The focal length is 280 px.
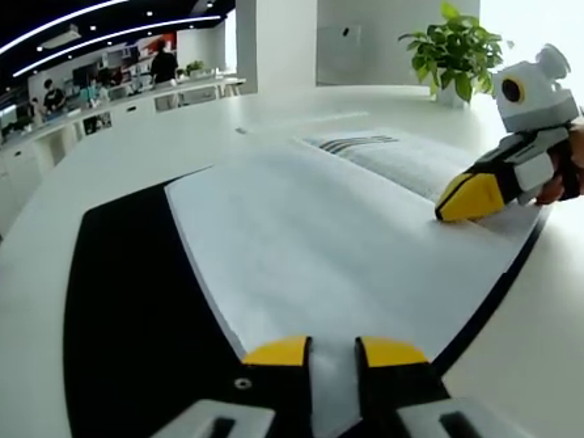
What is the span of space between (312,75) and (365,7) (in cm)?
116.8

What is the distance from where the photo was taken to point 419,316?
128 mm

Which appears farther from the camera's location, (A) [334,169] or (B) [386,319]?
(A) [334,169]

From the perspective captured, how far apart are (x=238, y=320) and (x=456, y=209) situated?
0.536ft

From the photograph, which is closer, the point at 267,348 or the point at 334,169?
the point at 267,348

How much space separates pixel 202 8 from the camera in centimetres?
502.8

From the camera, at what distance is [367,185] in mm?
243

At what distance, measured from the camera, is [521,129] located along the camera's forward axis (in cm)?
17.6

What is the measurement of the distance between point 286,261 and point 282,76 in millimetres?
2921

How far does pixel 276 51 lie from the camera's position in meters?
2.488

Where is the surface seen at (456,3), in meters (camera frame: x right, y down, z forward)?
(1.452, -2.053, 1.649)

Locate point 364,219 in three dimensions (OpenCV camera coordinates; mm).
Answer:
(55, 1, 204)

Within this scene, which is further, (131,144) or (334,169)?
(131,144)

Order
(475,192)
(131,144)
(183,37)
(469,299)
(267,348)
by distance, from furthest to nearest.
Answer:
(183,37), (131,144), (475,192), (469,299), (267,348)

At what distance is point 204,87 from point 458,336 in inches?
102.91

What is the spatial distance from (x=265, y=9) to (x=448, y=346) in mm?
3006

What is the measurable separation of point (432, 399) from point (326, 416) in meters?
0.053

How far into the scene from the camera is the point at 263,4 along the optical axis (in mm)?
2147

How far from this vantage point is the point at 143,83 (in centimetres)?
367.8

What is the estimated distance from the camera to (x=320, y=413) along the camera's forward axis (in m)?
0.094

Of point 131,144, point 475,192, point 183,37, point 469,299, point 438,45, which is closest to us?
point 469,299

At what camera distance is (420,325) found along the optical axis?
123 millimetres

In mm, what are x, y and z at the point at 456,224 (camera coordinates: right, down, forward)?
(123, 5, 181)
